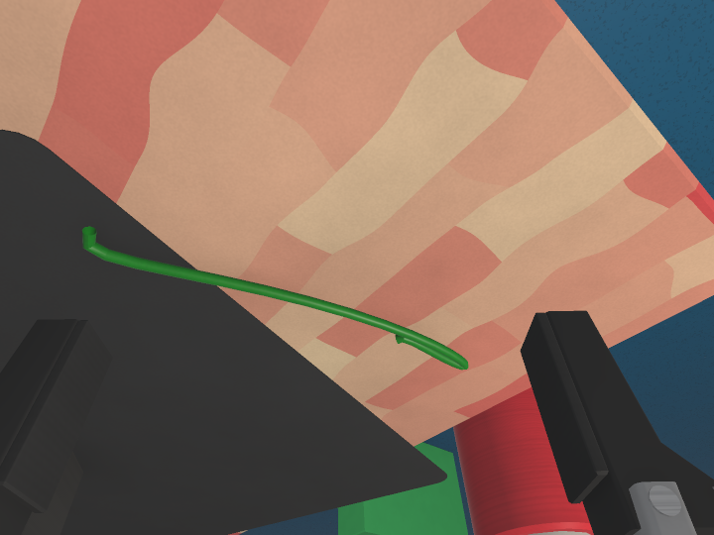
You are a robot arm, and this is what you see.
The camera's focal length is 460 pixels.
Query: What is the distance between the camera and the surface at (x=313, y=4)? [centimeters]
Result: 9.5 centimeters
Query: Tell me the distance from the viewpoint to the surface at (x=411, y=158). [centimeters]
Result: 12.1 centimeters
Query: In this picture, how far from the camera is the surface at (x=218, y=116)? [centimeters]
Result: 11.1 centimeters
